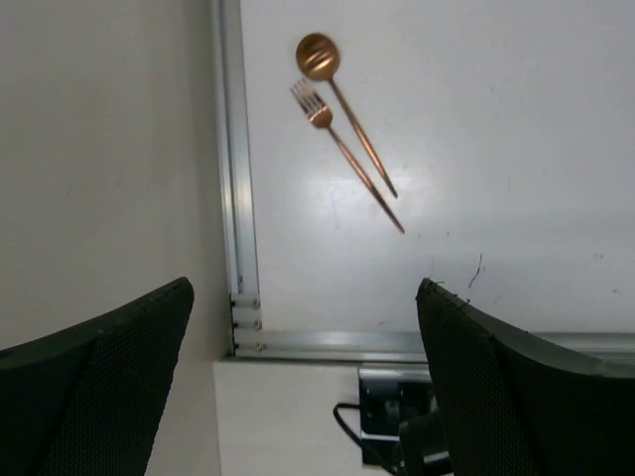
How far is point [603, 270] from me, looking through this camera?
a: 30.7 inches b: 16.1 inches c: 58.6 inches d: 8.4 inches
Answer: b: 16.1 inches
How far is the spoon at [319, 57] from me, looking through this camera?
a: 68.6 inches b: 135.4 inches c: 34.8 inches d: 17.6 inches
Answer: d: 17.6 inches
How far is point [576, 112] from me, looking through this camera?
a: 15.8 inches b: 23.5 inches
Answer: a: 15.8 inches
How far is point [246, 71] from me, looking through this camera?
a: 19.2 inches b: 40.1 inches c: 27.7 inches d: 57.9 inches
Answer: a: 19.2 inches
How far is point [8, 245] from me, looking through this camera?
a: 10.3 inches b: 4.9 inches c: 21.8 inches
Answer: a: 10.3 inches
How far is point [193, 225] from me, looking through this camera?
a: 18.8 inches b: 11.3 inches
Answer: a: 18.8 inches
